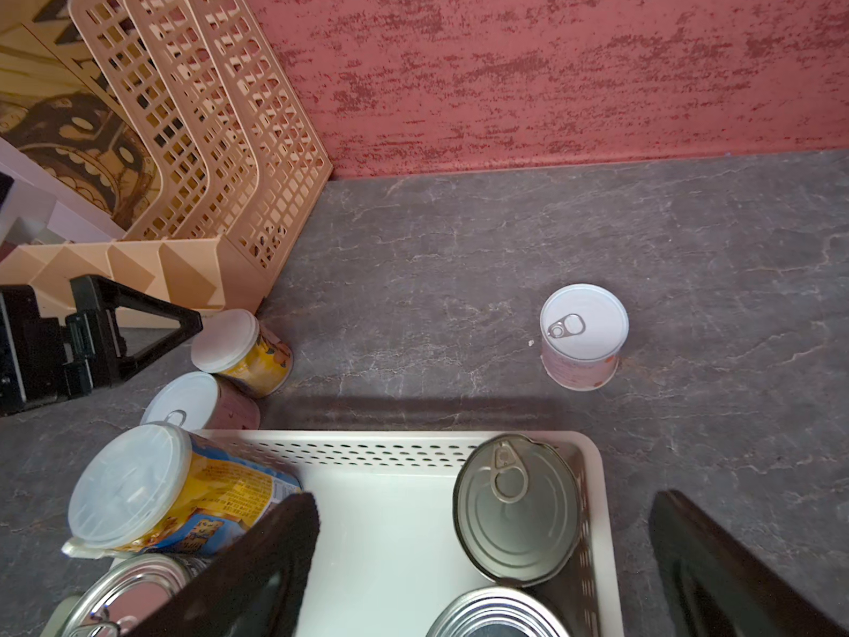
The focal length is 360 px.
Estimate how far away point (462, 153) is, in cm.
58.1
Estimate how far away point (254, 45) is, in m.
0.479
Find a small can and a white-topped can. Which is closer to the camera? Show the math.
Small can: pixel (235, 349), depth ≈ 35.4 cm
White-topped can: pixel (586, 323), depth ≈ 32.0 cm
Compare the depths: 32.0 < 35.4
Closer to the camera: white-topped can
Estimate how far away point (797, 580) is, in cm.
25.1
